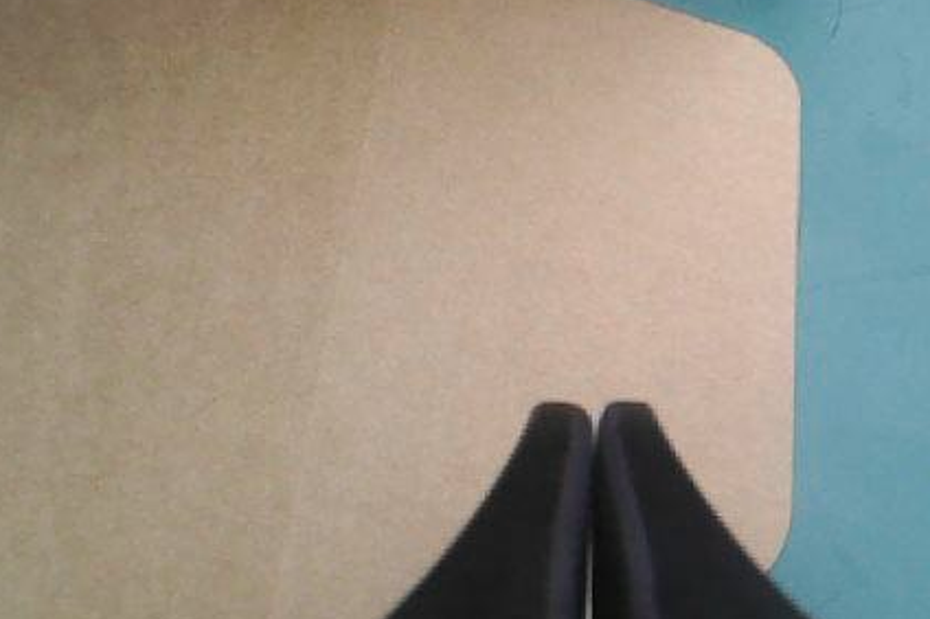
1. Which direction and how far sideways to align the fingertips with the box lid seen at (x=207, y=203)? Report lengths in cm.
Compared with the fingertips, the box lid seen at (x=207, y=203) sits off to the side by 8.5cm left.
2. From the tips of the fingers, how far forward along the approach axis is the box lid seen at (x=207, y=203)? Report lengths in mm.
The remaining forward travel before the fingers are even with the box lid seen at (x=207, y=203) is 125mm.
